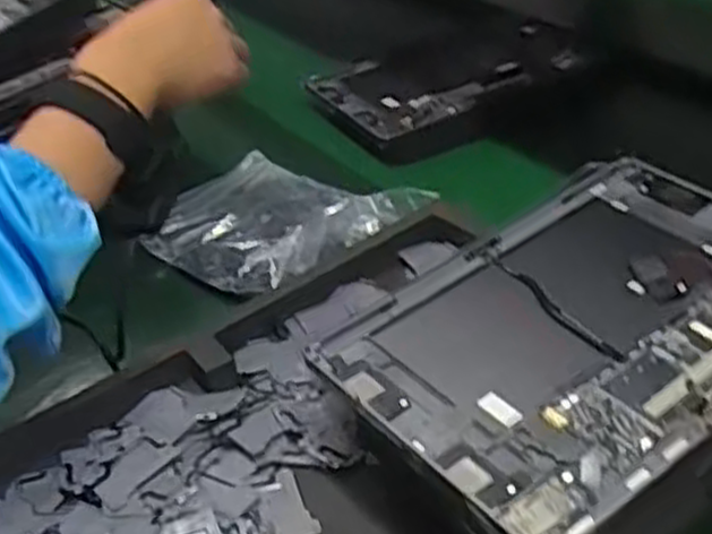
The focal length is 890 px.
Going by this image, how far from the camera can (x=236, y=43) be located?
0.626 metres

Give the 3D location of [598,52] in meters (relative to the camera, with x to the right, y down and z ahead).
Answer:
(0.243, -0.215, 0.927)

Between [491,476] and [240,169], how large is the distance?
443 mm

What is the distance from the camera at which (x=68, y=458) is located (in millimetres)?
509

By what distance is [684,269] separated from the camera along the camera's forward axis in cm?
47.9

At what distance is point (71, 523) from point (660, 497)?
294mm

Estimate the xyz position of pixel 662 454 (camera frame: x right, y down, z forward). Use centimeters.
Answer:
(13.3, 8.2, 38.8)

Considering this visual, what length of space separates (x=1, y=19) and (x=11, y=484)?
367mm

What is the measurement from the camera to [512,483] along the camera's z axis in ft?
1.253

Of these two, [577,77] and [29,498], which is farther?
[577,77]

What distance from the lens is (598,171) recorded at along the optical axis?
1.779 ft

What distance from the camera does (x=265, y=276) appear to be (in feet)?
2.116

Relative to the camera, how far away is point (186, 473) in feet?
1.588

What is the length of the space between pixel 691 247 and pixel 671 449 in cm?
14.5

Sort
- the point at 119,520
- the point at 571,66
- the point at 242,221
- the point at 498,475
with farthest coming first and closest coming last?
the point at 571,66
the point at 242,221
the point at 119,520
the point at 498,475

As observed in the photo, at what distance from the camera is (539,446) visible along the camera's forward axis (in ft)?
1.303

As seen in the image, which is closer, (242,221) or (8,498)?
(8,498)

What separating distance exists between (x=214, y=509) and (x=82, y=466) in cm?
9.4

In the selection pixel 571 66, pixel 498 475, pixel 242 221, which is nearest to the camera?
pixel 498 475

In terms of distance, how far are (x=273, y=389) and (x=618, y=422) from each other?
21.7 centimetres

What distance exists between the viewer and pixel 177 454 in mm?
497

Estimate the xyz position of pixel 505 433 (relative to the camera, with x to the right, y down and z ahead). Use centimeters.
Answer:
(6.8, 7.6, 40.3)

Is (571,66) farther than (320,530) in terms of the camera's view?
Yes
